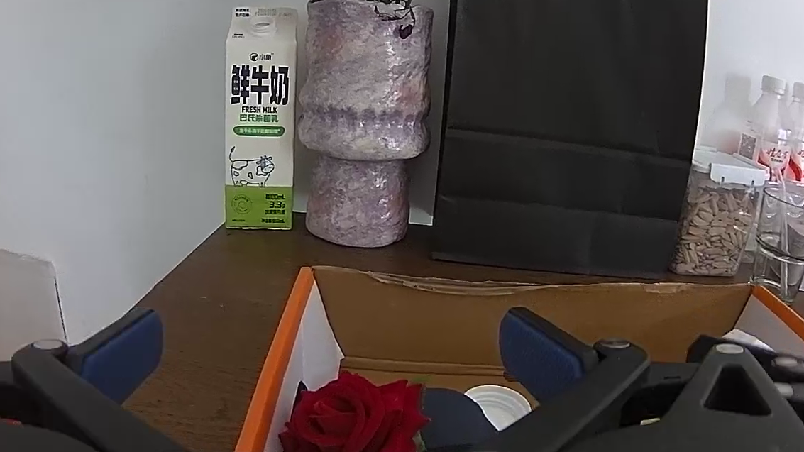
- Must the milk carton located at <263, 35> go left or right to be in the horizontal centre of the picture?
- right
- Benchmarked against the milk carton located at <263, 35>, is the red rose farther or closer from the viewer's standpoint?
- closer
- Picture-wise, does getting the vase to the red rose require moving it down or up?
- down
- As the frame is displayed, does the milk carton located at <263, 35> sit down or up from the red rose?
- up
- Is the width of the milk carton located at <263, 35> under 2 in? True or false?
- false
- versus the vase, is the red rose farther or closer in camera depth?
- closer
